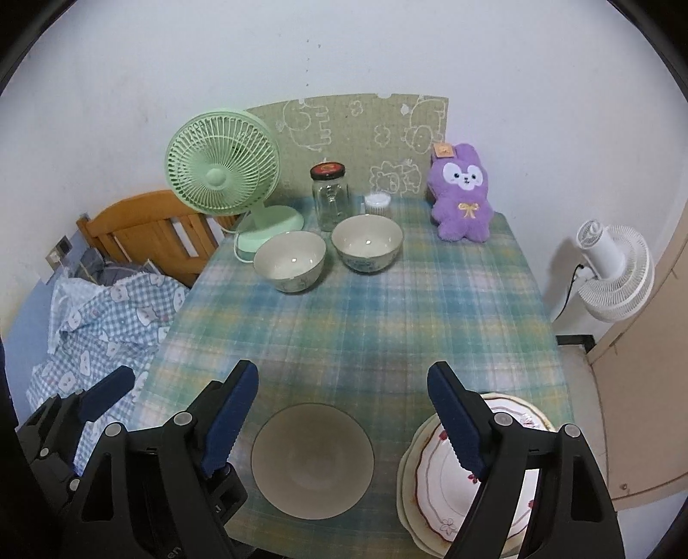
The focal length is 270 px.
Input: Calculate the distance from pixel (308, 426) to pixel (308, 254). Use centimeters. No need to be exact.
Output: About 30 centimeters.
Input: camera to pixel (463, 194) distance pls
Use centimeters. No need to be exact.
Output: About 47 centimeters.
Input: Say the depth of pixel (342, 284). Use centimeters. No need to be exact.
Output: About 47 centimeters.
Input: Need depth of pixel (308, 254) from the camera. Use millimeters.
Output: About 465 millimeters.
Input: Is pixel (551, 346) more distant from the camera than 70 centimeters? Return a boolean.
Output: False
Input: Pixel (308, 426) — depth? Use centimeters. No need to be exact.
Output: About 25 centimeters.
